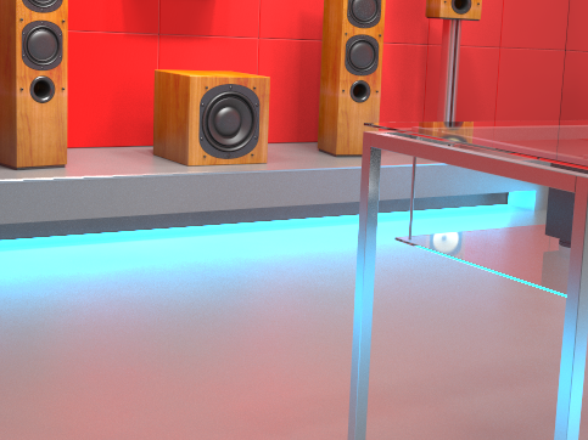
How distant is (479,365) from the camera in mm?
2776

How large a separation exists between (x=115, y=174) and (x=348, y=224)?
3.48ft

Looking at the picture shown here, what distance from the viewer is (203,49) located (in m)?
4.96

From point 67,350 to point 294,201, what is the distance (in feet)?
5.80

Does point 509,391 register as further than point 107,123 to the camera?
No

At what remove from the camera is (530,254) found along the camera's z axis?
186 centimetres

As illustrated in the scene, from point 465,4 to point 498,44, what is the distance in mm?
898

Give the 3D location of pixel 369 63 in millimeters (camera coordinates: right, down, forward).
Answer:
(337, -697, 4793)

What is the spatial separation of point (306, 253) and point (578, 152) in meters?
2.46

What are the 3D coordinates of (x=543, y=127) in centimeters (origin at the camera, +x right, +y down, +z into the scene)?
(46, -17, 198)

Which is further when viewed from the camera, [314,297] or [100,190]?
[100,190]

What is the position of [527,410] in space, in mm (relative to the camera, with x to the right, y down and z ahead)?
(539, 440, 2462)

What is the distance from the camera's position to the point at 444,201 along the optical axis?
5.09m

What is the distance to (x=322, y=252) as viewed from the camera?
4.04m

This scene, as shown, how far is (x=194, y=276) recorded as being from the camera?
3.61 metres

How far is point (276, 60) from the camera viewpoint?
5162 mm

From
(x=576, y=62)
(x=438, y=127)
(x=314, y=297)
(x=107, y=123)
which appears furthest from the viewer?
(x=576, y=62)

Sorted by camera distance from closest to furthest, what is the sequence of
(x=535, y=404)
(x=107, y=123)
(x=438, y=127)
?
(x=438, y=127), (x=535, y=404), (x=107, y=123)

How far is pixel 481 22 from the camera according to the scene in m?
5.75

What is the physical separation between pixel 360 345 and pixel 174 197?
7.52 ft

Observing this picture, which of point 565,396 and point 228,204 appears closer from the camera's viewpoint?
point 565,396

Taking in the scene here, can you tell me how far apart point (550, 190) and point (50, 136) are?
2.59 m

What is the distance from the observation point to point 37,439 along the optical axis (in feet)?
7.32
